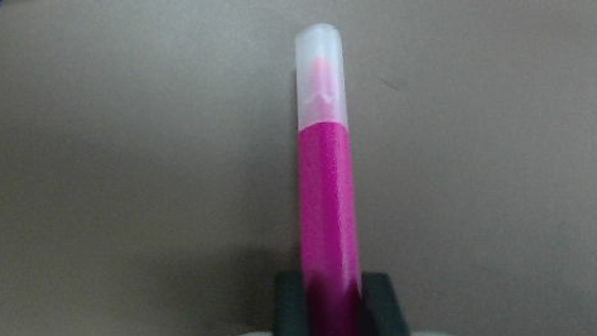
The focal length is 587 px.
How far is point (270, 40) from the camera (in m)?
0.206
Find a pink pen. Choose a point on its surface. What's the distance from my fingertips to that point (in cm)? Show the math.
Where the fingertips would meet: at (332, 312), depth ≈ 16.0 cm
Pink pen: at (325, 178), depth ≈ 16.3 cm
Ahead = object depth − fingertip depth = 16.3 − 16.0 = 0.3 cm
Right of the fingertips ≈ -0.2 cm
Down from the fingertips ≈ -3.6 cm
Straight-line distance = √(ahead² + right² + down²) = √(0.3² + (-0.2)² + (-3.6)²) = 3.6 cm
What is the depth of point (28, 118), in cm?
18.4
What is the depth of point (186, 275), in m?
0.166
